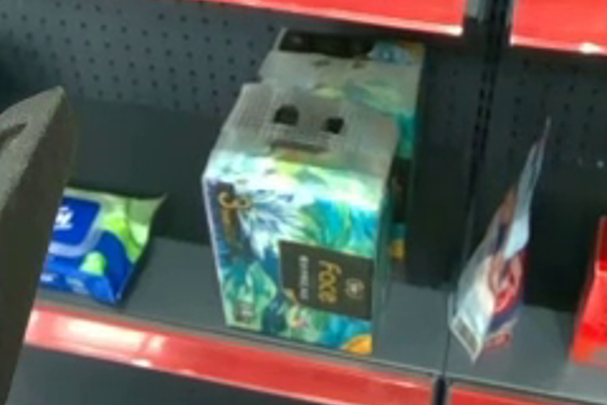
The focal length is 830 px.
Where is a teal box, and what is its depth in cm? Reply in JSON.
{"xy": [299, 163], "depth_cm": 61.6}
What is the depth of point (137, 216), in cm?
79.1
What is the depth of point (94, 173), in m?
0.881
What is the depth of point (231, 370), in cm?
72.4
